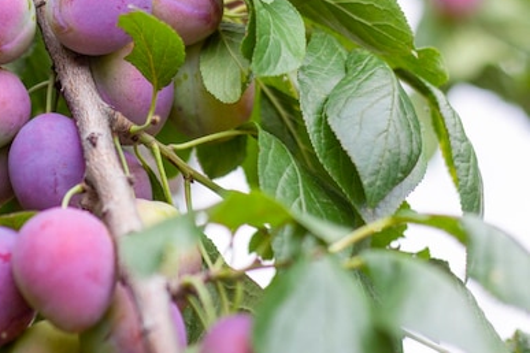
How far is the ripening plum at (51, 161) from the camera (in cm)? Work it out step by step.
Edges: (46, 113), (46, 209)
Real size ≈ 3.4 cm
Apparent size = 209 - 113 = 96 px
Focal length ≈ 1780 px
Depth = focal length · real size / apparent size = 1780 · 3.4 / 96 = 63.0 cm
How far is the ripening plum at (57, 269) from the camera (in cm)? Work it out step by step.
Edges: (63, 207), (63, 330)
Real size ≈ 3.9 cm
Apparent size = 330 - 207 = 123 px
Depth = focal length · real size / apparent size = 1780 · 3.9 / 123 = 56.4 cm
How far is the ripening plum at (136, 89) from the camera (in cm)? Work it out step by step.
Edges: (91, 59), (162, 126)
Real size ≈ 3.6 cm
Apparent size = √((162 - 91)² + (126 - 59)²) = 98 px
Depth = focal length · real size / apparent size = 1780 · 3.6 / 98 = 65.4 cm
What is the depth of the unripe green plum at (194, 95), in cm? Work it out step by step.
Edges: (198, 45), (198, 138)
Real size ≈ 3.6 cm
Apparent size = 138 - 45 = 93 px
Depth = focal length · real size / apparent size = 1780 · 3.6 / 93 = 68.9 cm
